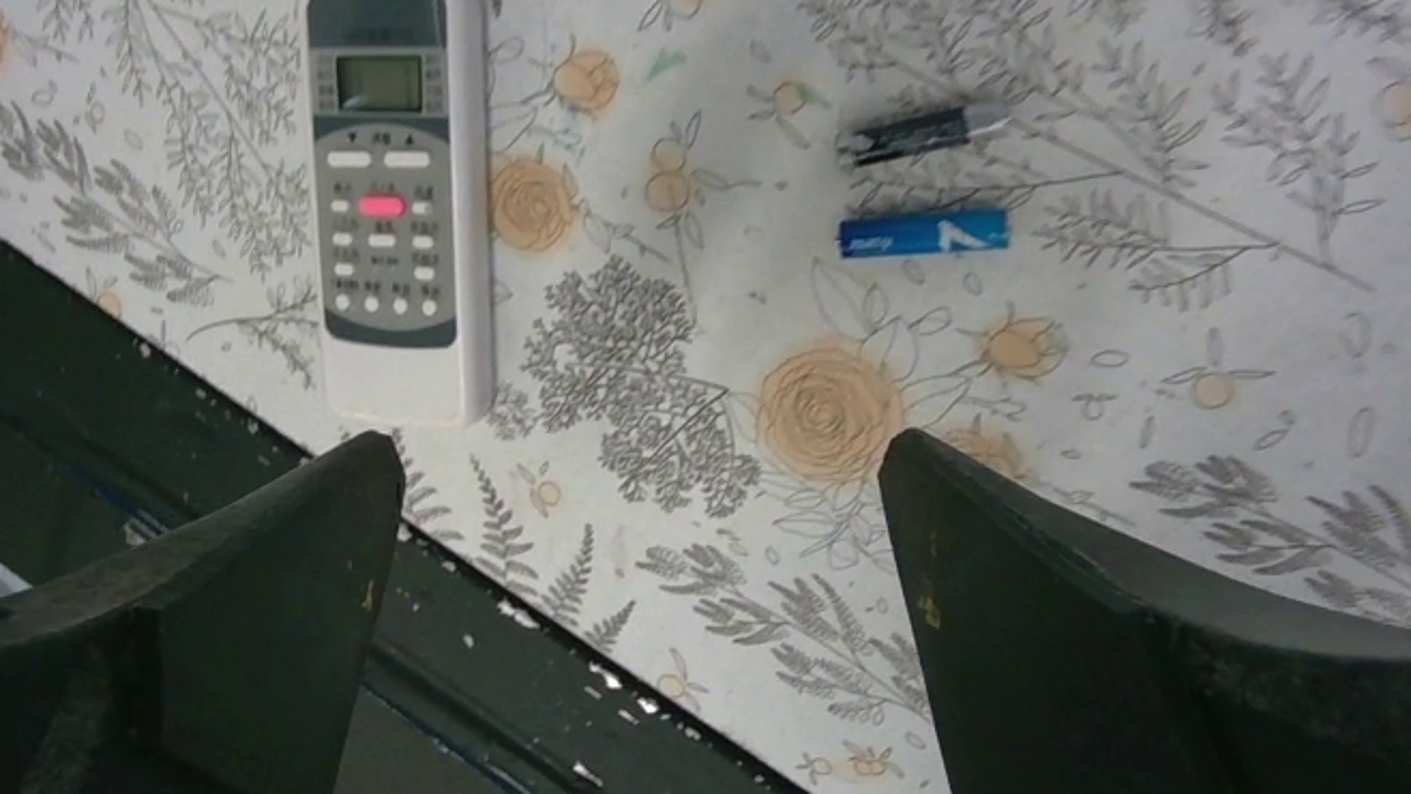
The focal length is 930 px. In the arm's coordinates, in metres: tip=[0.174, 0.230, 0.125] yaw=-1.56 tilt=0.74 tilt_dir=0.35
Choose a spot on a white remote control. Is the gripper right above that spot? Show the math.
White remote control: pixel (393, 22)
Going straight down, the gripper lands at: (768, 326)
Error right in the image ≈ -0.103 m
Error up in the image ≈ 0.084 m
Image right, in the arm's axes = (cos(yaw), sin(yaw)) = (cos(-1.56), sin(-1.56)) = (0.011, -1.000)
Image up, in the arm's axes = (-sin(yaw), cos(yaw)) = (1.000, 0.011)
Move = error right × image right + error up × image up = -0.103 × (0.011, -1.000) + 0.084 × (1.000, 0.011) = (0.083, 0.104) m
Target = tip + move = (0.174, 0.230) + (0.083, 0.104) = (0.257, 0.334) m
Length of the move = √(0.083² + 0.104²) = 0.133 m
Lined up (within 0.02 m)? 0.133 ≥ 0.02, so no
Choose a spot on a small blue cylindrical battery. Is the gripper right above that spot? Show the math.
Small blue cylindrical battery: pixel (961, 230)
Going straight down, the gripper lands at: (768, 326)
Error right in the image ≈ 0.050 m
Error up in the image ≈ 0.028 m
Image right, in the arm's axes = (cos(yaw), sin(yaw)) = (cos(-1.56), sin(-1.56)) = (0.011, -1.000)
Image up, in the arm's axes = (-sin(yaw), cos(yaw)) = (1.000, 0.011)
Move = error right × image right + error up × image up = 0.050 × (0.011, -1.000) + 0.028 × (1.000, 0.011) = (0.029, -0.050) m
Target = tip + move = (0.174, 0.230) + (0.029, -0.050) = (0.203, 0.180) m
Length of the move = √(0.029² + (-0.050)²) = 0.058 m
Lined up (within 0.02 m)? 0.058 ≥ 0.02, so no
